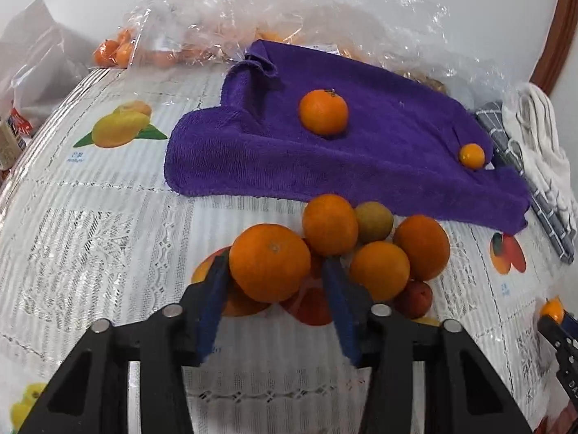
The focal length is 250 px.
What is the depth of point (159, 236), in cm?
13.2
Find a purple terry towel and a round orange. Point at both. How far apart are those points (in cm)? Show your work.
Purple terry towel: at (249, 125), depth ≈ 14.8 cm
Round orange: at (269, 257), depth ≈ 10.9 cm
Difference across the image ≈ 7.1 cm
Depth difference = 14.8 - 10.9 = 3.9 cm
Straight-line distance = √(difference across the image² + depth difference²) = √(7.1² + 3.9²) = 8.1 cm
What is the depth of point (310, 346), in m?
0.110
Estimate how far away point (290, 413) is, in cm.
8.6
